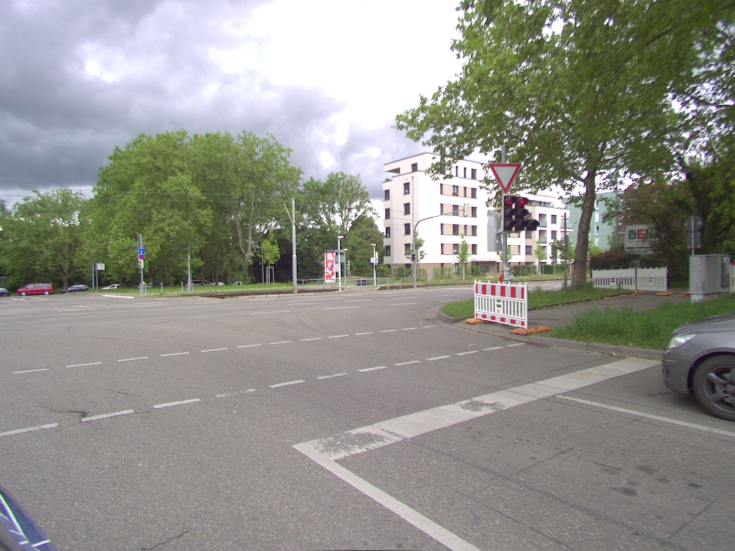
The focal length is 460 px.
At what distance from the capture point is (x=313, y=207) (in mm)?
60172

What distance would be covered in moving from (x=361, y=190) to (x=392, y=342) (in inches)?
2207

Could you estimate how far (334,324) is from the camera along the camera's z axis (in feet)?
41.4

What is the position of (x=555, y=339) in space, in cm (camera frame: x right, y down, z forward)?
(354, 117, 865)

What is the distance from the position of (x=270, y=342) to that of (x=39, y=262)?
80.2 meters

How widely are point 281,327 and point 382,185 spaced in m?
62.6

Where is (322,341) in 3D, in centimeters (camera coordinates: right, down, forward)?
(-94, 134, 960)

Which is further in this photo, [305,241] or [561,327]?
[305,241]

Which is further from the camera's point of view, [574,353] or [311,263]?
[311,263]

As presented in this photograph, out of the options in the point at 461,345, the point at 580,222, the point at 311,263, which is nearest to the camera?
the point at 461,345

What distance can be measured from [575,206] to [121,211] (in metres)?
45.4

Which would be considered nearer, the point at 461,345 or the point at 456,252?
the point at 461,345

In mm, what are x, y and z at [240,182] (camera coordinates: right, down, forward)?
(-14787, -10491, 53365)

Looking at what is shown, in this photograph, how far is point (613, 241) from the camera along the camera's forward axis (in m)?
27.5

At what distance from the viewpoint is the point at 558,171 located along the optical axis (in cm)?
1631

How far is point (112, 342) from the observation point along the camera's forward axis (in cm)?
1008

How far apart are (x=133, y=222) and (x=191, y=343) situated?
42.5 meters

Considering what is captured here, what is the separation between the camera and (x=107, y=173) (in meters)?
58.0

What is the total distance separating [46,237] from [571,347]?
288 feet

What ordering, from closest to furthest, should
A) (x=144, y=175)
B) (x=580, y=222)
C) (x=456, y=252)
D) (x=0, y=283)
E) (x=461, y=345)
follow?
(x=461, y=345) → (x=580, y=222) → (x=144, y=175) → (x=456, y=252) → (x=0, y=283)

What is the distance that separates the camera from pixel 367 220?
2474 inches

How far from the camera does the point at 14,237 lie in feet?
231

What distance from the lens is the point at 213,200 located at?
56.3 m
